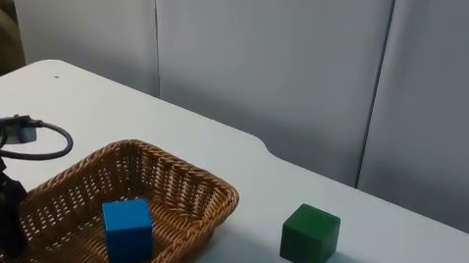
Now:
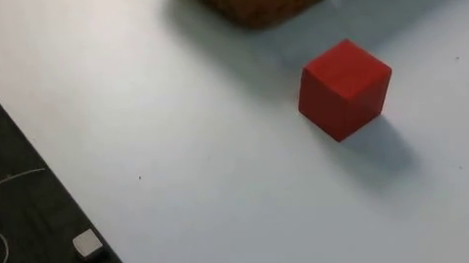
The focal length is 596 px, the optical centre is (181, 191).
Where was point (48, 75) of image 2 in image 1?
out of view
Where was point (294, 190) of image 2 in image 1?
out of view
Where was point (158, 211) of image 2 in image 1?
out of view
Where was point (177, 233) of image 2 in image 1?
out of view
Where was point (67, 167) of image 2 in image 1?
out of view
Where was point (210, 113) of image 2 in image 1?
out of view
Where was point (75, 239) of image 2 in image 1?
out of view
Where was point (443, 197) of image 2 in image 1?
out of view
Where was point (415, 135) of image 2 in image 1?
out of view
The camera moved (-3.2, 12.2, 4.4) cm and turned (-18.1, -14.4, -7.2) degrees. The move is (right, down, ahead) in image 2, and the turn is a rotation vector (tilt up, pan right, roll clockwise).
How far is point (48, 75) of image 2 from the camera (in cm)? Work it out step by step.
Same point in image 1: out of view, so can't triangulate
Estimated depth: about 56.6 cm
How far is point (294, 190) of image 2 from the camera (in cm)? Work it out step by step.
Same point in image 1: out of view, so can't triangulate
Estimated depth: about 46.3 cm
